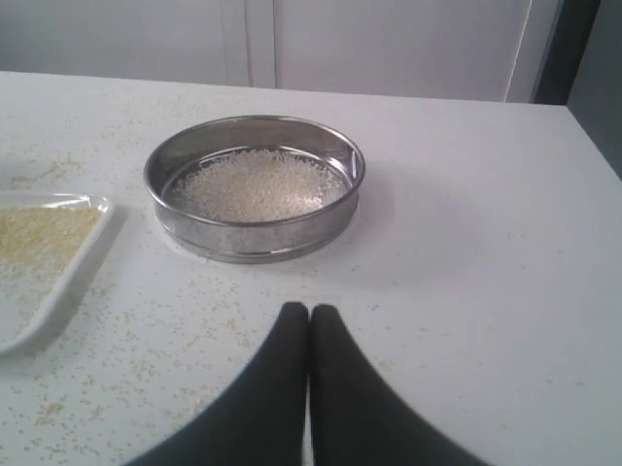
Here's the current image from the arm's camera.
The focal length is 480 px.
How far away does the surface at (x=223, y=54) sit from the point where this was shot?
About 108.7 centimetres.
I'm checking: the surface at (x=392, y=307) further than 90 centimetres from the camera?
Nope.
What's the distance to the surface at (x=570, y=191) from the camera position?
About 50.1 centimetres.
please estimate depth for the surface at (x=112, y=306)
About 36.4 centimetres.
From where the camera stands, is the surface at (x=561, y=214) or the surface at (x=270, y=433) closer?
The surface at (x=270, y=433).
